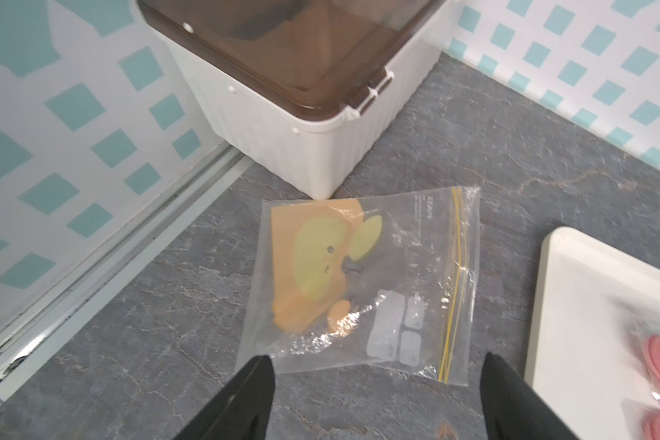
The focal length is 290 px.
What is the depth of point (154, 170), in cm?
32.3
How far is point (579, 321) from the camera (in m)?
0.301
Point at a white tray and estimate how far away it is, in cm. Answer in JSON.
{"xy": [583, 372], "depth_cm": 28.0}
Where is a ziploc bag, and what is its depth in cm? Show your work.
Position in the image: (362, 293)
Endpoints: (253, 272), (475, 286)
Size in the image = sqrt((475 - 253)^2 + (286 - 272)^2) = 222 px
Physical size: about 22.2 cm
Distance = focal length * physical size / size in the image = 290 * 22.2 / 222 = 29.0 cm
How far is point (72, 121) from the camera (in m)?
0.234
